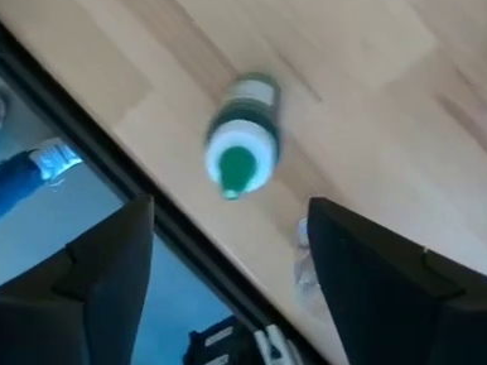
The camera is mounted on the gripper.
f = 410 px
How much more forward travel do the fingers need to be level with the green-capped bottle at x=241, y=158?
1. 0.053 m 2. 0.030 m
1.
